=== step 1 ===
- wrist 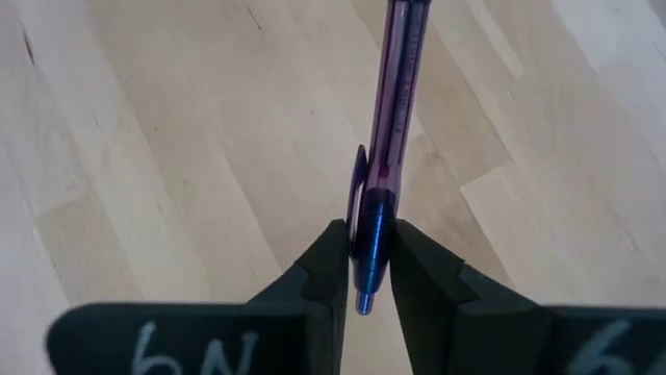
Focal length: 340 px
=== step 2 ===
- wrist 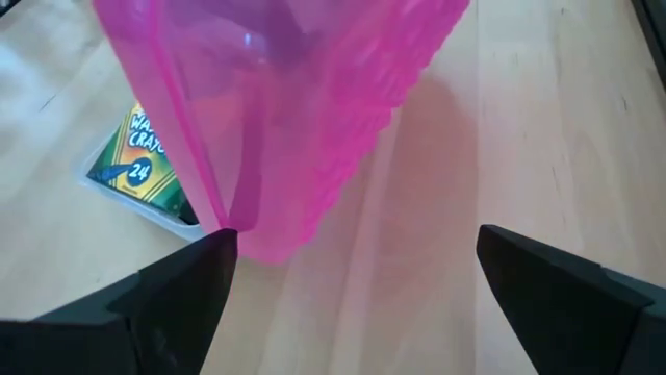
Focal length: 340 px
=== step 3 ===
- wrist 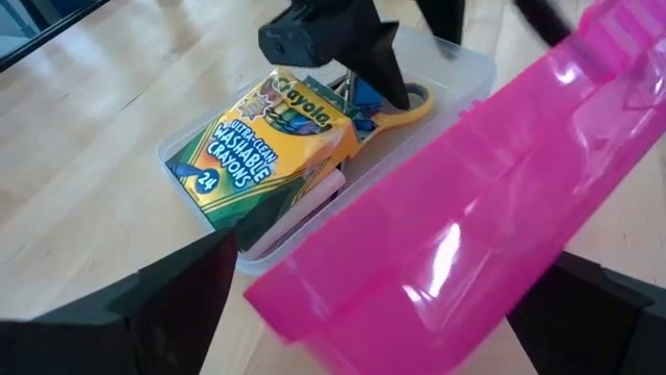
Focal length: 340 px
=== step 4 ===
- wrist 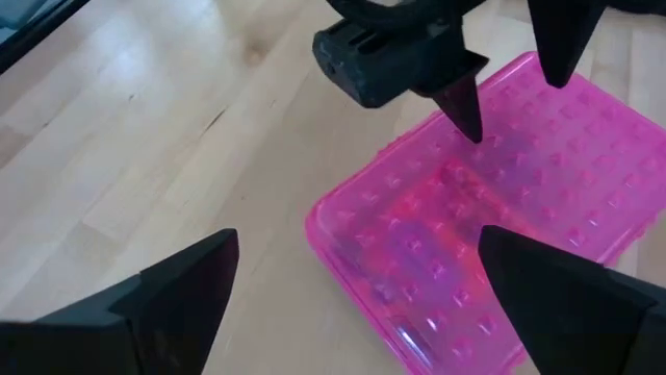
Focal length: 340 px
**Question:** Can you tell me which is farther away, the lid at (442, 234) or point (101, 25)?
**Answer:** point (101, 25)

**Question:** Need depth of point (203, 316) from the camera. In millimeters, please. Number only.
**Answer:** 84

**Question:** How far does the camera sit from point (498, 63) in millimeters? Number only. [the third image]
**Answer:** 299

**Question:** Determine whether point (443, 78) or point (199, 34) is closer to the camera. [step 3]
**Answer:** point (443, 78)

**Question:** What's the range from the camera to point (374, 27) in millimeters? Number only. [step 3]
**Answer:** 181

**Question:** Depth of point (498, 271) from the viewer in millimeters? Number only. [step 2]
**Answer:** 102

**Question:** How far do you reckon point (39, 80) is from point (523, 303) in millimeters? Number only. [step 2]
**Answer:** 467

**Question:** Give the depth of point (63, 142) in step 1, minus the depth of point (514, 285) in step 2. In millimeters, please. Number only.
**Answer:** 155

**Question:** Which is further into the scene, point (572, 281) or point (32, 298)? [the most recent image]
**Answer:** point (32, 298)

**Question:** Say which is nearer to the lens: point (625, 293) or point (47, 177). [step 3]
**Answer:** point (625, 293)

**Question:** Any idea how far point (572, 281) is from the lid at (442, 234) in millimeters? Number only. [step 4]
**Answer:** 136

